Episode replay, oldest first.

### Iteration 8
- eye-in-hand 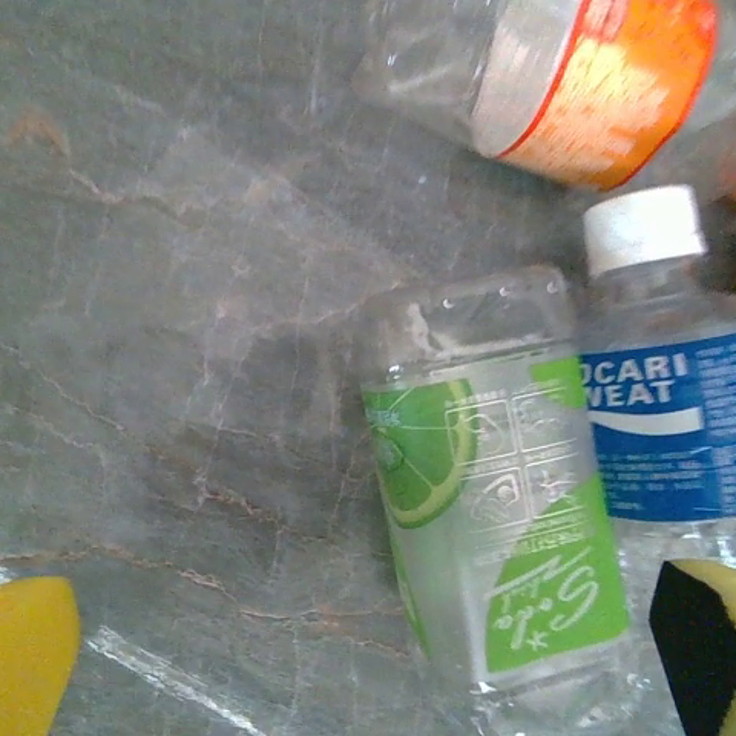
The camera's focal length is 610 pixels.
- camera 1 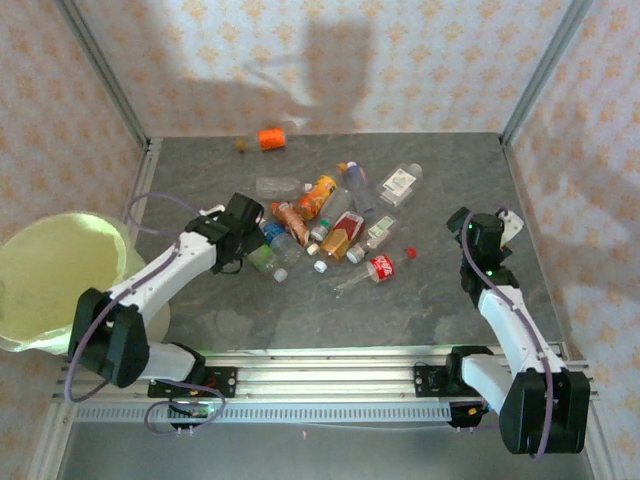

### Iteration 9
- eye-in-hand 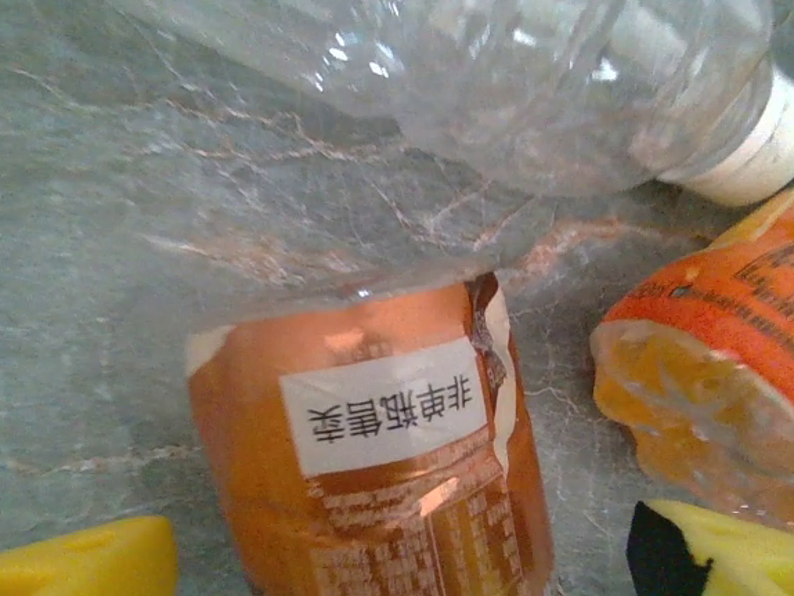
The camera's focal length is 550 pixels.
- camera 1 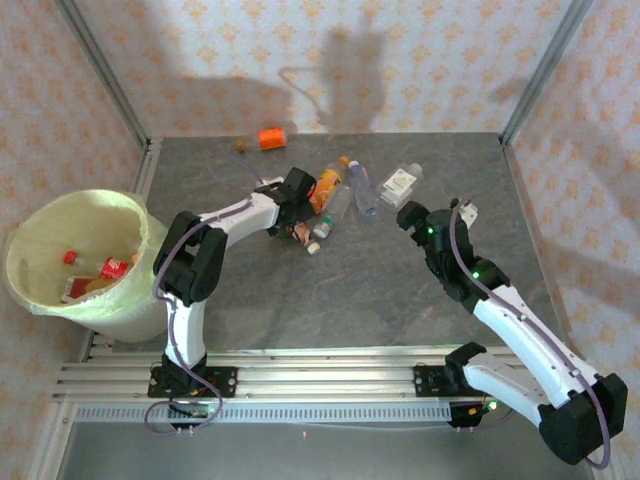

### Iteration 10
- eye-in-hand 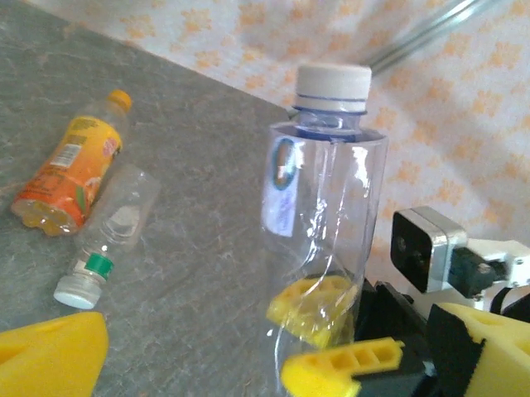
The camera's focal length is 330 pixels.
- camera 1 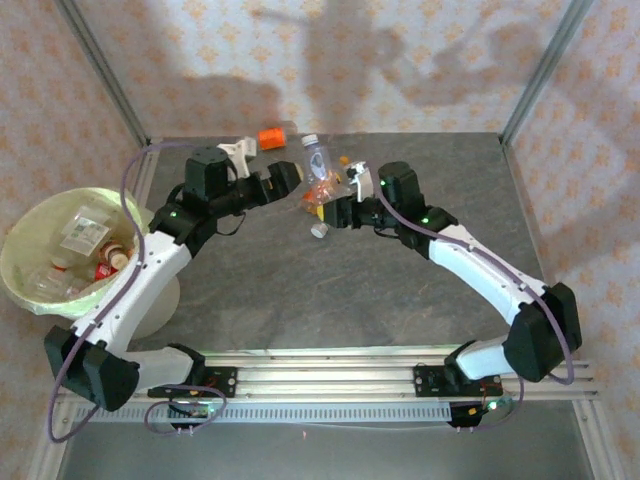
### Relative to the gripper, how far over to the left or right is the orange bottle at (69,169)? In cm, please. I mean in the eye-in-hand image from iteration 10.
left by 19.8

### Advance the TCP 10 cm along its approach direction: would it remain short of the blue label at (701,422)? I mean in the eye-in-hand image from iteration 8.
No

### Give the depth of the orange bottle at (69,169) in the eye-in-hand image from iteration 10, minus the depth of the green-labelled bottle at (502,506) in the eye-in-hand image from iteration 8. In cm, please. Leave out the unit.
18.5

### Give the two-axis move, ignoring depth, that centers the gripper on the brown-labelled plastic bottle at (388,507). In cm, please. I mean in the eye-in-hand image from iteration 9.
left by 0.2, then up by 1.9

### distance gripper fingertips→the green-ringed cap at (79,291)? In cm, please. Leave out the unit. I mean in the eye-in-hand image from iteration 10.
28.3

